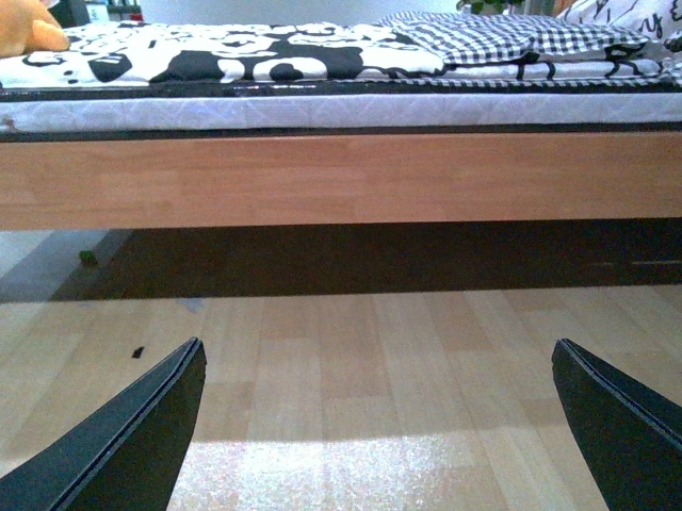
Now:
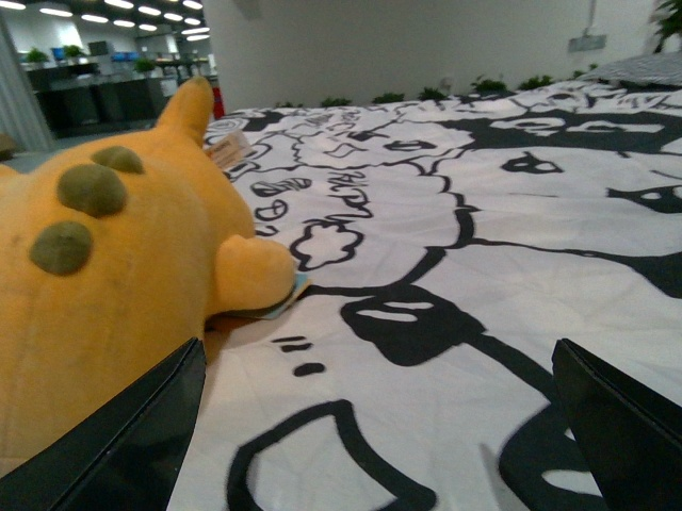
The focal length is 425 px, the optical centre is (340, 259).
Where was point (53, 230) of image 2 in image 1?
out of view
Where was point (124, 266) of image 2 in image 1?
out of view
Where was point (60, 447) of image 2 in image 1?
on the gripper
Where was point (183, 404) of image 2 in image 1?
on the gripper
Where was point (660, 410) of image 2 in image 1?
on the gripper
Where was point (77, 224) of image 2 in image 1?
out of view
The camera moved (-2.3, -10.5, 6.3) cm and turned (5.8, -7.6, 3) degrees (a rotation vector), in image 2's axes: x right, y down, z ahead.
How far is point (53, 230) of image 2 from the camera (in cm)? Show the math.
In image 1: out of view, so can't triangulate
Depth: about 14.5 cm
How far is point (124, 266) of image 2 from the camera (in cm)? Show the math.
In image 1: out of view, so can't triangulate
Depth: about 15.8 cm
